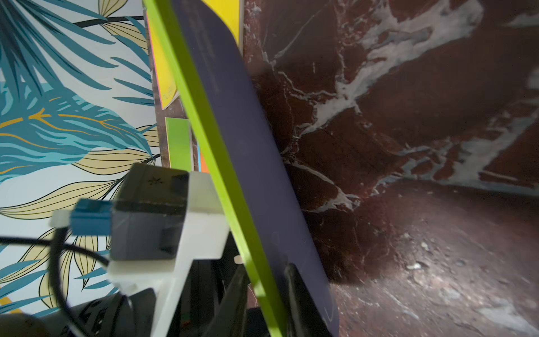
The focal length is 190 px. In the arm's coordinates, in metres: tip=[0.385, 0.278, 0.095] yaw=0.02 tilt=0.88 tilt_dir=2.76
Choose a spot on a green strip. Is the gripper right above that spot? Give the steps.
Green strip: pixel (178, 130)
Spot straight below the gripper: (344, 223)
Gap right in the image ≈ -0.359 m
Gap up in the image ≈ 0.070 m
Image right, in the arm's axes = (cos(yaw), sin(yaw)) = (cos(0.02), sin(0.02)) = (1.000, 0.020)
Image up, in the arm's axes = (-sin(yaw), cos(yaw)) = (-0.020, 1.000)
Move = gap right × image right + gap up × image up = -0.359 × (1.000, 0.020) + 0.070 × (-0.020, 1.000) = (-0.360, 0.063) m
Target = tip + move = (0.385, 0.278) + (-0.360, 0.063) = (0.025, 0.341) m
Length of the move = √((-0.360)² + 0.063²) = 0.365 m
Lined up (within 0.02 m)? 0.365 ≥ 0.02, so no
